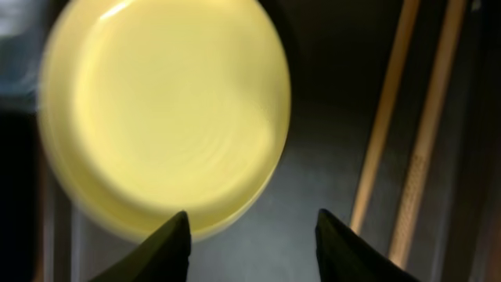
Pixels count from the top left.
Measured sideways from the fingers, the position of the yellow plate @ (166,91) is 2.3 in left.
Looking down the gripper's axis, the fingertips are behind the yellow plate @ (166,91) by 4.2 in.
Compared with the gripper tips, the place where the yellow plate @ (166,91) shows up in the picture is higher.
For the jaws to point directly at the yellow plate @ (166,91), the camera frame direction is up.
